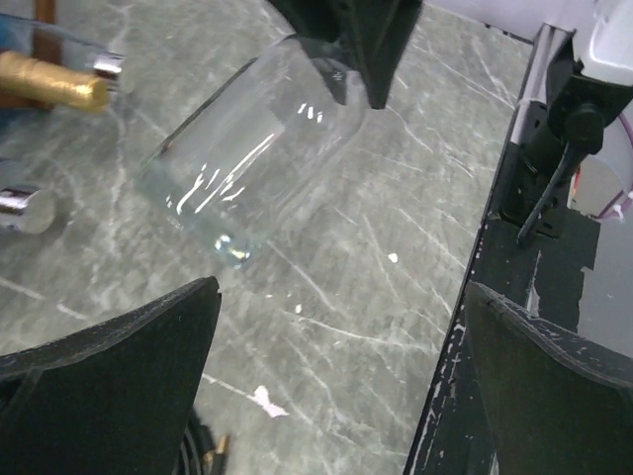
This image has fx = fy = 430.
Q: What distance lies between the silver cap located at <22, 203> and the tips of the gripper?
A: About 28.8 cm.
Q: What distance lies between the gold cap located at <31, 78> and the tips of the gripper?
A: About 30.2 cm.
